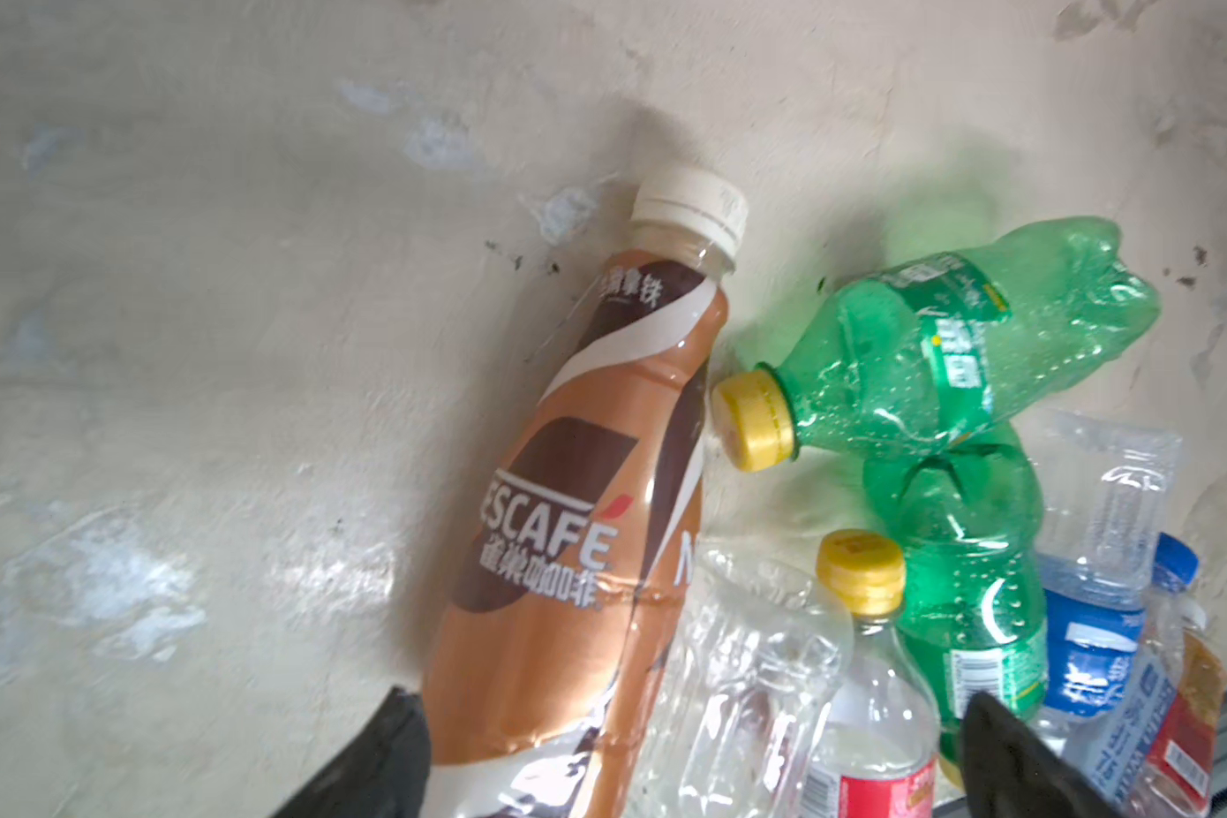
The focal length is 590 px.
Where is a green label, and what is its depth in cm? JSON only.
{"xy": [952, 297], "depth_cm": 18.6}
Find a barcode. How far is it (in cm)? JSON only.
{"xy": [817, 808], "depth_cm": 19.7}
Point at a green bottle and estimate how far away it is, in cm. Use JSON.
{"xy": [959, 503], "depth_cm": 20.1}
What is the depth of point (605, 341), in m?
0.15
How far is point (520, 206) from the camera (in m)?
0.17
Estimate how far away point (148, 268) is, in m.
0.13
